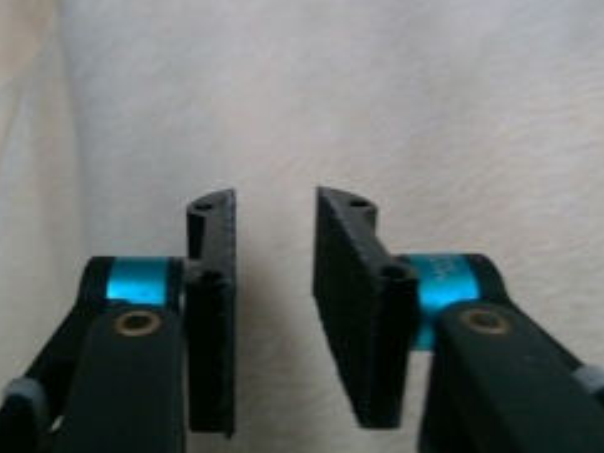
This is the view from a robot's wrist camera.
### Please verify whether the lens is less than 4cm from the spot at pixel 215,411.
No.

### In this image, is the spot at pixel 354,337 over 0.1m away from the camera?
No.

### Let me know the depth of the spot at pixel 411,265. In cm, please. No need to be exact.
8cm.

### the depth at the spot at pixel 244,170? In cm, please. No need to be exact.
15cm.

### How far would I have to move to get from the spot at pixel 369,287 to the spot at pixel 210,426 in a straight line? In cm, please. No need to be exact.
3cm.

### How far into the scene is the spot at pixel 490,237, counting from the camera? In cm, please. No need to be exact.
14cm.

